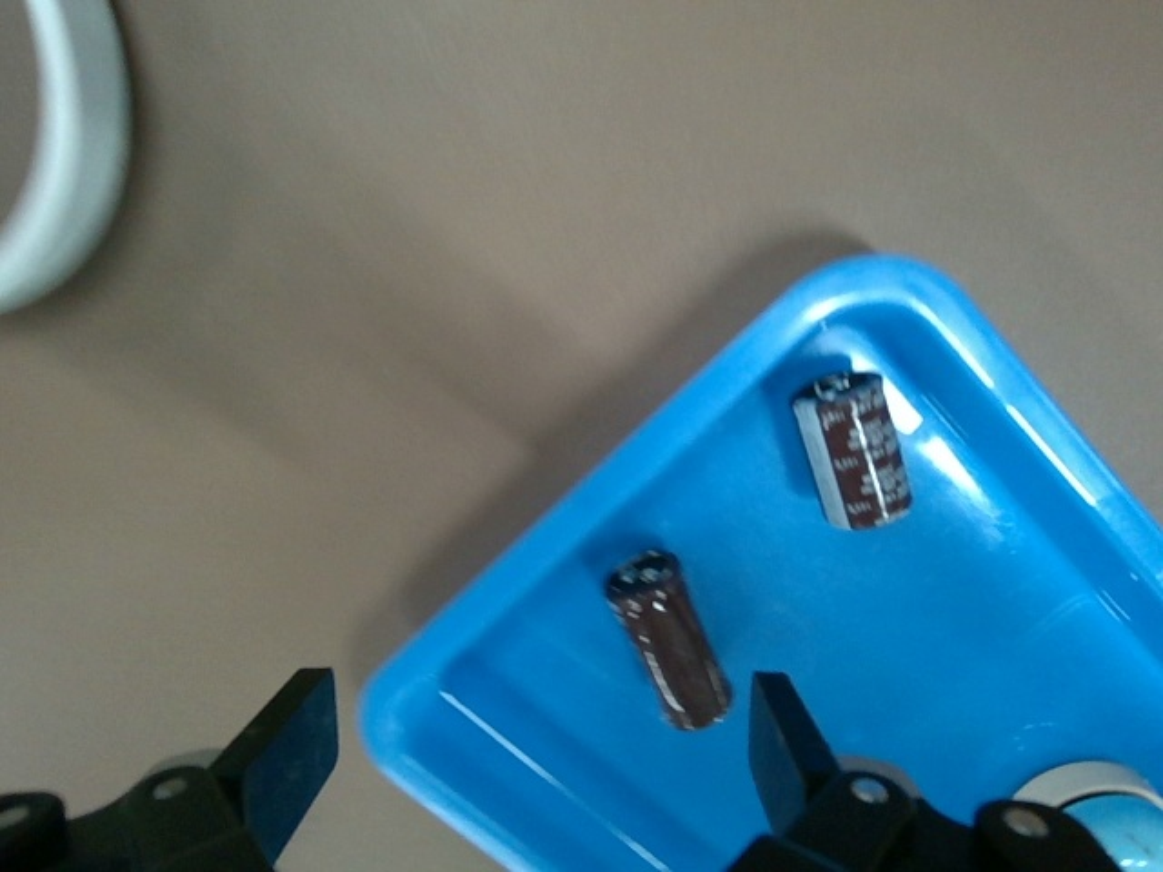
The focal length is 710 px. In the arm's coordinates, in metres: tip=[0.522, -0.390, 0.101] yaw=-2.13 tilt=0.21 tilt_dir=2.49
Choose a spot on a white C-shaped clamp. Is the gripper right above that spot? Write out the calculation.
White C-shaped clamp: at (69, 195)
Spot straight below the gripper: (560, 561)
Error right in the image ≈ -0.147 m
Error up in the image ≈ 0.120 m
Image right, in the arm's axes = (cos(yaw), sin(yaw)) = (cos(-2.13), sin(-2.13)) = (-0.531, -0.848)
Image up, in the arm's axes = (-sin(yaw), cos(yaw)) = (0.848, -0.531)
Move = error right × image right + error up × image up = -0.147 × (-0.531, -0.848) + 0.120 × (0.848, -0.531) = (0.180, 0.061) m
Target = tip + move = (0.522, -0.390) + (0.180, 0.061) = (0.702, -0.329) m
Distance to move = √(0.180² + 0.061²) = 0.190 m
Lined up (within 0.02 m)? 0.190 ≥ 0.02, so no
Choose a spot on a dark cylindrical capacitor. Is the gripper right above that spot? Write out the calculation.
Dark cylindrical capacitor: at (647, 594)
Spot straight below the gripper: (560, 561)
Error right in the image ≈ 0.030 m
Error up in the image ≈ -0.014 m
Image right, in the arm's axes = (cos(yaw), sin(yaw)) = (cos(-2.13), sin(-2.13)) = (-0.531, -0.848)
Image up, in the arm's axes = (-sin(yaw), cos(yaw)) = (0.848, -0.531)
Move = error right × image right + error up × image up = 0.030 × (-0.531, -0.848) + (-0.014) × (0.848, -0.531) = (-0.028, -0.018) m
Target = tip + move = (0.522, -0.390) + (-0.028, -0.018) = (0.494, -0.408) m
Distance to move = √((-0.028)² + (-0.018)²) = 0.033 m
Lined up (within 0.02 m)? 0.033 ≥ 0.02, so no
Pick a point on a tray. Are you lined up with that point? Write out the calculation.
Tray: at (971, 644)
Spot straight below the gripper: (560, 561)
Error right in the image ≈ 0.159 m
Error up in the image ≈ -0.052 m
Image right, in the arm's axes = (cos(yaw), sin(yaw)) = (cos(-2.13), sin(-2.13)) = (-0.531, -0.848)
Image up, in the arm's axes = (-sin(yaw), cos(yaw)) = (0.848, -0.531)
Move = error right × image right + error up × image up = 0.159 × (-0.531, -0.848) + (-0.052) × (0.848, -0.531) = (-0.129, -0.107) m
Target = tip + move = (0.522, -0.390) + (-0.129, -0.107) = (0.393, -0.497) m
Distance to move = √((-0.129)² + (-0.107)²) = 0.168 m
Lined up (within 0.02 m)? 0.168 ≥ 0.02, so no
